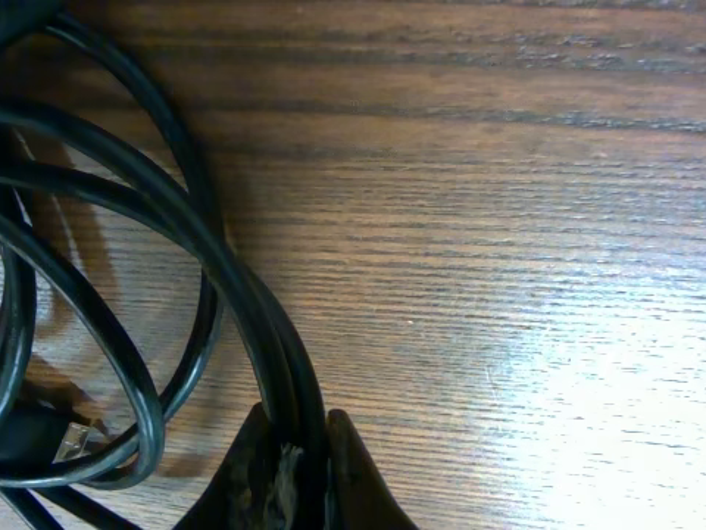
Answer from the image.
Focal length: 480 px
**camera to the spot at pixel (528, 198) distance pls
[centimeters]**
Depth: 10.2 cm.

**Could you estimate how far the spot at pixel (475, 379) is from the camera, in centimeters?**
It's roughly 11.9 cm from the lens.

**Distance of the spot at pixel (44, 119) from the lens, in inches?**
Roughly 3.6 in.

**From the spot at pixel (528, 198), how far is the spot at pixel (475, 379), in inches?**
approx 1.8 in

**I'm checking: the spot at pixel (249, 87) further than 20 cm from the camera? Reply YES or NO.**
NO

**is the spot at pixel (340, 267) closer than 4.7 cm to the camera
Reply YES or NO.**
NO

